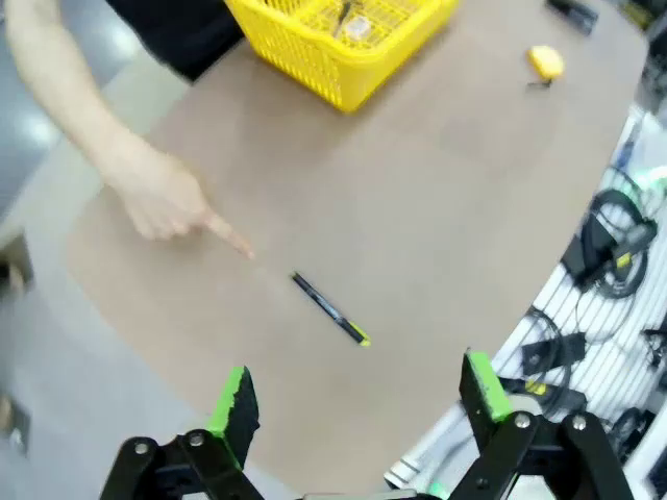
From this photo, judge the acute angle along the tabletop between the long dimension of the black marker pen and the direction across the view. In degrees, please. 44°
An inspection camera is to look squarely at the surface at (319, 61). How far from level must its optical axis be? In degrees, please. 9°
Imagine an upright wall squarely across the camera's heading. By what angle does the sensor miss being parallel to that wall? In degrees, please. 83°
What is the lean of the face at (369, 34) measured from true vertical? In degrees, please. 88°
